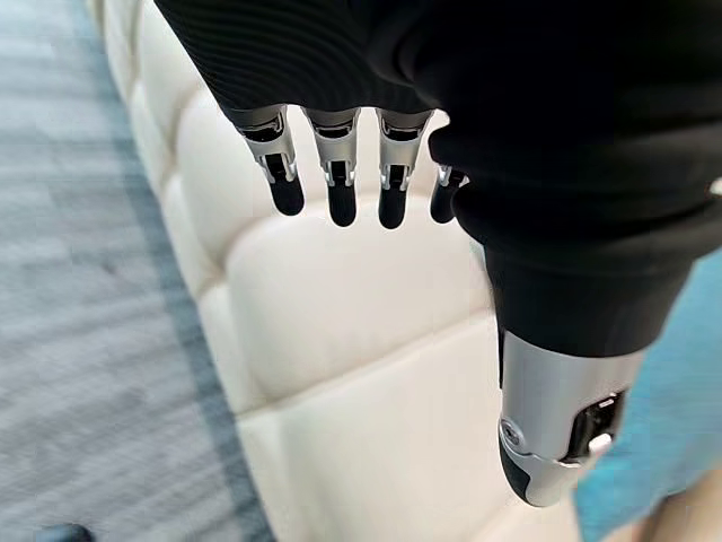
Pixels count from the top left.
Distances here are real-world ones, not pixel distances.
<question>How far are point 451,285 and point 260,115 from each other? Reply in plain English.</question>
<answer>The distance is about 12 in.</answer>
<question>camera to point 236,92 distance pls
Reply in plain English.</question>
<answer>Its depth is about 3 in.</answer>
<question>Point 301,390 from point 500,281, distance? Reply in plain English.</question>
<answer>They're about 11 in apart.</answer>
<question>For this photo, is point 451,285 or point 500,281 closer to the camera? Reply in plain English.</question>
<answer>Point 500,281.</answer>
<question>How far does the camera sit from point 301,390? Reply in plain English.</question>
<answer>Depth: 12 in.</answer>
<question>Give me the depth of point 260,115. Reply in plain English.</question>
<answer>4 in or so.</answer>
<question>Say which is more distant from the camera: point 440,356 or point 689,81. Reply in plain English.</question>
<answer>Point 440,356 is further away.</answer>
